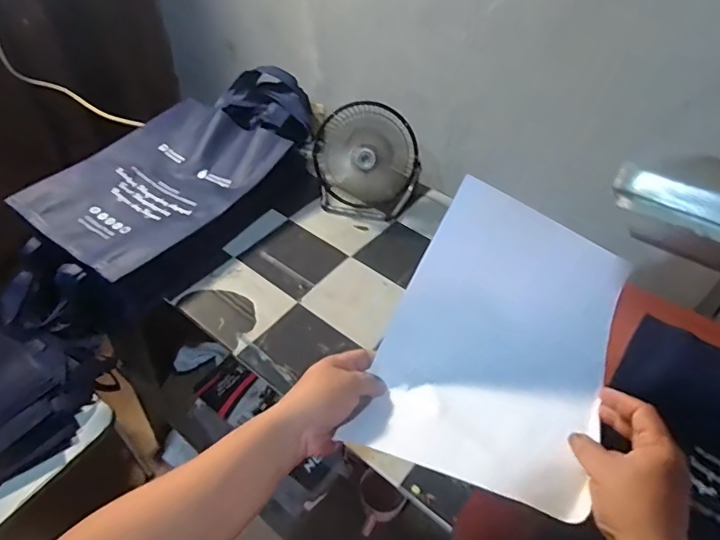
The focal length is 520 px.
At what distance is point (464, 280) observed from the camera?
0.499 m

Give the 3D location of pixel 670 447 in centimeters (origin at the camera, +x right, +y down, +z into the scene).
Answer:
(22.0, 12.6, 37.3)

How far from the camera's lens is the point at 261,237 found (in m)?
0.892

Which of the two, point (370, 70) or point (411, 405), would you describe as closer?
point (411, 405)

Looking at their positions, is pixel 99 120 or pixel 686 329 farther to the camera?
pixel 99 120

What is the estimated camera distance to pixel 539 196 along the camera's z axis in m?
0.917

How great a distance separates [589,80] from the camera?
803mm

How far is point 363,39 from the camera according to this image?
102.2 cm

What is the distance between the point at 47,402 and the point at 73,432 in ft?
0.272

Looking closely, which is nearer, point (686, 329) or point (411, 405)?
point (411, 405)

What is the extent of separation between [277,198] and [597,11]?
58.2 cm

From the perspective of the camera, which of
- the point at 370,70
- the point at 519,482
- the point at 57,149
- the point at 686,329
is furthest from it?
the point at 57,149

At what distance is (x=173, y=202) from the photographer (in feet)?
2.905

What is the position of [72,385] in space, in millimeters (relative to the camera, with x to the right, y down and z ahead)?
(-571, 228, 1026)

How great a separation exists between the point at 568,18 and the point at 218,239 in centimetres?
65.1

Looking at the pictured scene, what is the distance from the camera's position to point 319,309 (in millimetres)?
787

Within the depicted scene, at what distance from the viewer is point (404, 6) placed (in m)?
0.933

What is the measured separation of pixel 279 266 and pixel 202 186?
21.4 cm

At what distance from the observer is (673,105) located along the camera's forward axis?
0.751 m

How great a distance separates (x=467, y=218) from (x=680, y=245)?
1.142ft

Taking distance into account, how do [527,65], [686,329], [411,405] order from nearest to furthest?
1. [411,405]
2. [686,329]
3. [527,65]

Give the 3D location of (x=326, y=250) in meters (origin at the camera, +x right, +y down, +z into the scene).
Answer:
(-0.055, -0.032, 0.867)

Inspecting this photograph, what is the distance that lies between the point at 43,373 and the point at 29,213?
351 millimetres
